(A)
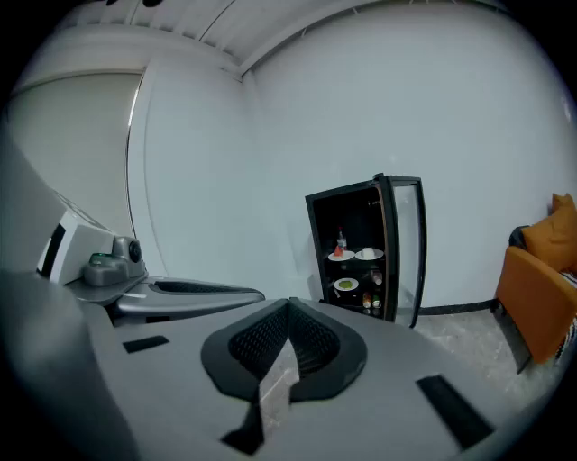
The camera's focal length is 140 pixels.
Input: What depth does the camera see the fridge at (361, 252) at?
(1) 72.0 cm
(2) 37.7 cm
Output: (1) 72.0 cm
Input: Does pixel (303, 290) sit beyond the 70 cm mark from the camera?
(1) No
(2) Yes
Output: (2) Yes
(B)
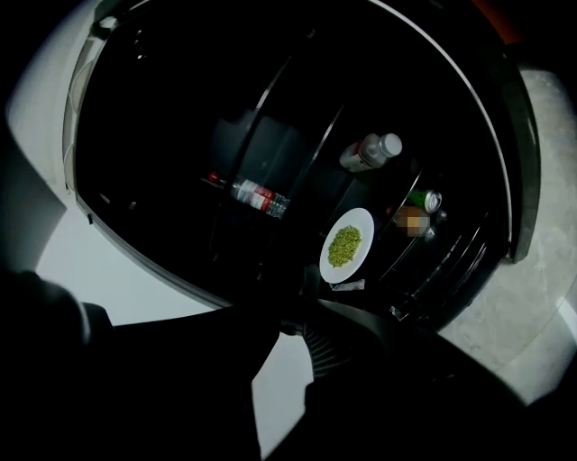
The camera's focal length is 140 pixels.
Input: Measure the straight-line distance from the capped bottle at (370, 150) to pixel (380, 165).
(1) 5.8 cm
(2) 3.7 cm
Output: (2) 3.7 cm
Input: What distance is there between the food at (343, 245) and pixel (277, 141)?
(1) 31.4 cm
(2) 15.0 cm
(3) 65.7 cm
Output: (1) 31.4 cm
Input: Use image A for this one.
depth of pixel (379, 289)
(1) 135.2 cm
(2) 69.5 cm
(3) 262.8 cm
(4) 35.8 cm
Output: (2) 69.5 cm
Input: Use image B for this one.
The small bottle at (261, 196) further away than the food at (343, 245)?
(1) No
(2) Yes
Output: (2) Yes
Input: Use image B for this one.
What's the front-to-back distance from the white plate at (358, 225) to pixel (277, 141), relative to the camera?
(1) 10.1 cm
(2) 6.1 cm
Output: (1) 10.1 cm
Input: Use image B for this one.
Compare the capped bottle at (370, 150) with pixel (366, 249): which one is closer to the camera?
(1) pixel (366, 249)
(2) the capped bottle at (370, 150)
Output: (1) pixel (366, 249)
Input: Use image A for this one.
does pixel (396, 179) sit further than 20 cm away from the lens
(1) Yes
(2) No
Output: (1) Yes
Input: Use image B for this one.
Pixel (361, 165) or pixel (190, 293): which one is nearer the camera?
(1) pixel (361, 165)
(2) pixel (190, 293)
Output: (2) pixel (190, 293)
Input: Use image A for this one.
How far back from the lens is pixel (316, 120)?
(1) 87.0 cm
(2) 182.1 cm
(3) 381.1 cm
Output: (1) 87.0 cm
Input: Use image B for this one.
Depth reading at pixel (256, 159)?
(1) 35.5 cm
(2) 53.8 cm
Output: (1) 35.5 cm
